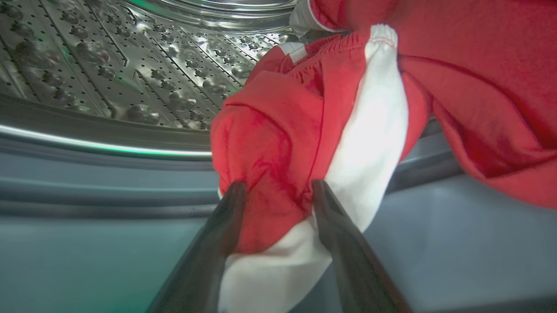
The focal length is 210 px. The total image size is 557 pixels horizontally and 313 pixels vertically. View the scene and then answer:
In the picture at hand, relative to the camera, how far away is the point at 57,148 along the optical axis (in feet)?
0.359

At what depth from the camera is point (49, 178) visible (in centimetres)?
10.1

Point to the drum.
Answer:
(109, 56)

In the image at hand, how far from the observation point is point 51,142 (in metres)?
0.108
